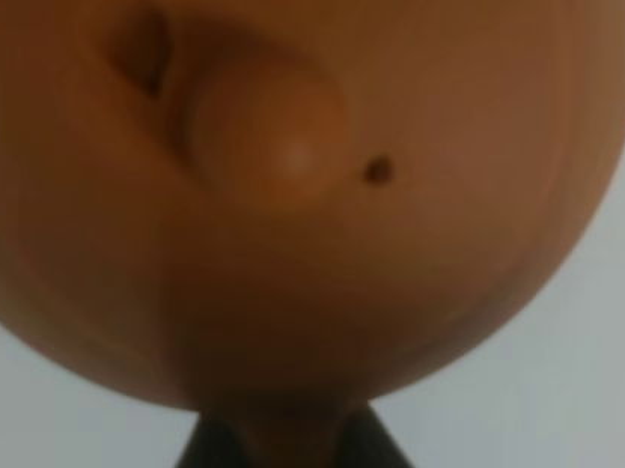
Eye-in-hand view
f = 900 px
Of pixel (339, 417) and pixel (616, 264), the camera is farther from pixel (616, 264).
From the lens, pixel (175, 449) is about 36.6 cm away.
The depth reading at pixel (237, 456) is 10.1 cm.
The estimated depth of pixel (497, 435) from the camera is 36.8 cm.
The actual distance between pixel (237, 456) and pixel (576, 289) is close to 29.6 cm.
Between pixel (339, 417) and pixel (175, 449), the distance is 27.0 cm.
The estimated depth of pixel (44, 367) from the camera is 37.2 cm.
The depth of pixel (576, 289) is 37.4 cm.
